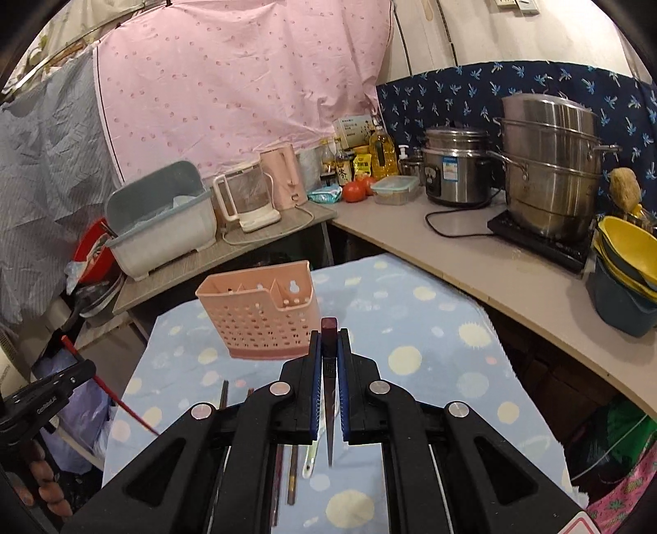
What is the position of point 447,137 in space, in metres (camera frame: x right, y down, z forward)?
(0.355, -0.421, 0.632)

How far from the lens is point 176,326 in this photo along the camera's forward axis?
54.8 cm

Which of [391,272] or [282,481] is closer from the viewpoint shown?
[282,481]

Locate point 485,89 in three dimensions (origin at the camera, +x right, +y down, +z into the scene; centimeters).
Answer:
(55.9, -67.7, 60.3)

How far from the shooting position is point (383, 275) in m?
0.576

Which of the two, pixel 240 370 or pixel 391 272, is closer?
pixel 240 370

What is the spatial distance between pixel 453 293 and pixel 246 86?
106.3cm

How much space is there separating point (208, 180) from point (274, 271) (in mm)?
753

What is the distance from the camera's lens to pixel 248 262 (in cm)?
87.2

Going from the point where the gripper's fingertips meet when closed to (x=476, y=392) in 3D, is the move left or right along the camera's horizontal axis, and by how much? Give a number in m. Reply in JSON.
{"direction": "right", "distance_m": 0.202}

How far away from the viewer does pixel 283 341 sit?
399mm

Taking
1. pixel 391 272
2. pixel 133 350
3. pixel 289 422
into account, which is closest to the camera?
pixel 289 422

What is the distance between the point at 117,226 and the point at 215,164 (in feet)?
1.532

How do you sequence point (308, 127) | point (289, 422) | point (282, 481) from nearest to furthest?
point (289, 422), point (282, 481), point (308, 127)

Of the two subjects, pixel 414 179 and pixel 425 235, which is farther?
pixel 414 179

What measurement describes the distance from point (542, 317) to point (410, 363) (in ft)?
0.820

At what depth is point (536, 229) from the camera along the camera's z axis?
1.430 feet

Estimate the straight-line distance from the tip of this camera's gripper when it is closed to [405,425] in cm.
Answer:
7.5

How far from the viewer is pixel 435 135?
66.2 cm

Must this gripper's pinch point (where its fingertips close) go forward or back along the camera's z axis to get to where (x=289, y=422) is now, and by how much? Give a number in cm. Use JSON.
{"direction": "back", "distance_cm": 6.4}

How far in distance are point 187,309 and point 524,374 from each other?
897 millimetres

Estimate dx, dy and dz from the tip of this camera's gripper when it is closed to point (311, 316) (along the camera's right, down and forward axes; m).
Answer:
(-0.029, 0.023, 0.251)

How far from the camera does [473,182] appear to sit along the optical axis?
26.43 inches

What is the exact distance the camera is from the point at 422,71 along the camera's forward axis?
2.851ft

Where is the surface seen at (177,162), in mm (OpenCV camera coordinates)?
(-528, -395, 702)

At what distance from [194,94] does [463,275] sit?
110.0 centimetres

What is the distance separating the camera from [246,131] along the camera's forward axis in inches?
35.40
